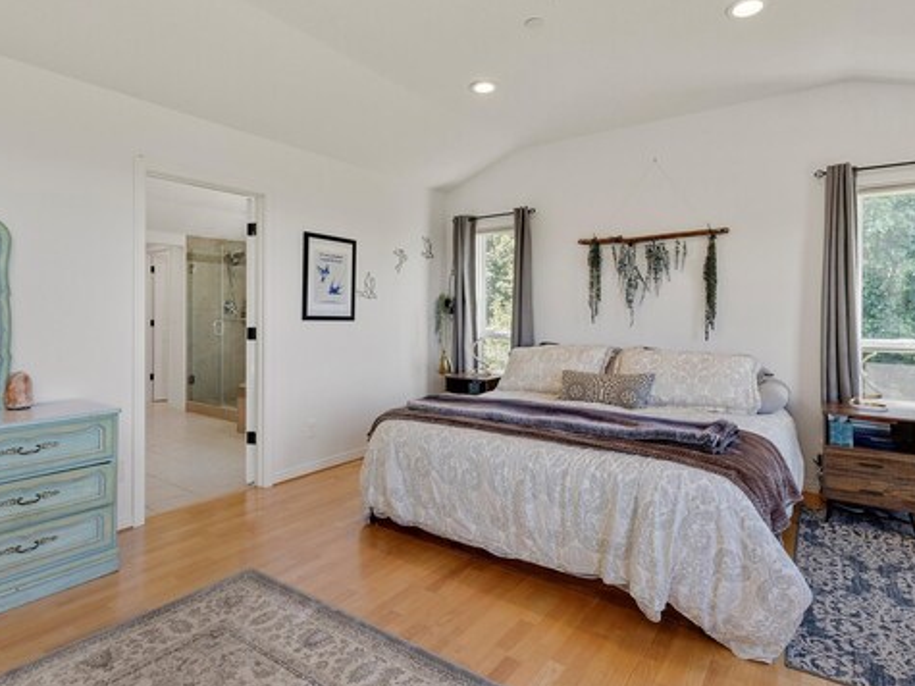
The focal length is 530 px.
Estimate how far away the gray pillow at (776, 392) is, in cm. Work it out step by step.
Endpoints: (770, 374), (770, 414)
True size ~ 26.2 cm
Size in the image = 414 - 374 = 40 px
Distance = focal length * true size / size in the image = 530 * 26.2 / 40 = 347.1 cm
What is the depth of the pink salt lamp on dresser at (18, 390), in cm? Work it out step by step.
Endpoints: (19, 370), (18, 410)
True size ~ 19.4 cm
Size in the image = sqrt((19 - 18)**2 + (410 - 370)**2) = 40 px
Distance = focal length * true size / size in the image = 530 * 19.4 / 40 = 257.1 cm
